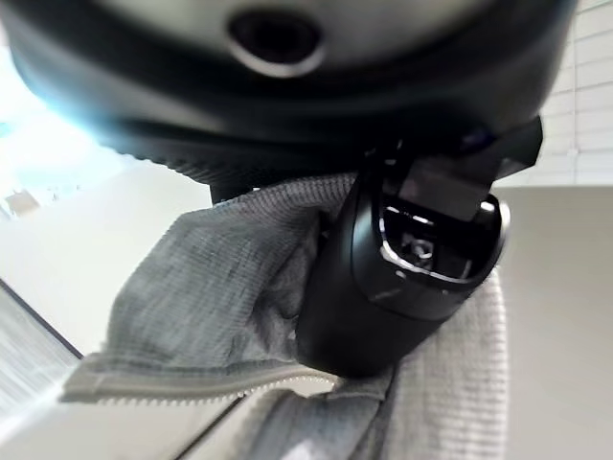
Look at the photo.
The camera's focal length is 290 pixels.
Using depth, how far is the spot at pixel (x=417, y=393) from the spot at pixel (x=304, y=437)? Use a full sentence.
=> The estimated distance from the spot at pixel (x=304, y=437) to the spot at pixel (x=417, y=393) is 4.3 cm.
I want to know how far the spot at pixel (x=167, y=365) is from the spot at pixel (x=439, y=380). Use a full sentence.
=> In the real scene, the spot at pixel (x=167, y=365) and the spot at pixel (x=439, y=380) are separated by 8.4 cm, point to point.
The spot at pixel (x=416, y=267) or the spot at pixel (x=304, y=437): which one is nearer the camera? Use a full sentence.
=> Depth-wise, of the spot at pixel (x=416, y=267) and the spot at pixel (x=304, y=437), the nearer is the spot at pixel (x=416, y=267).
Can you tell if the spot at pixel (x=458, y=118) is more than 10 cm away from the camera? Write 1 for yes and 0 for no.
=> 0
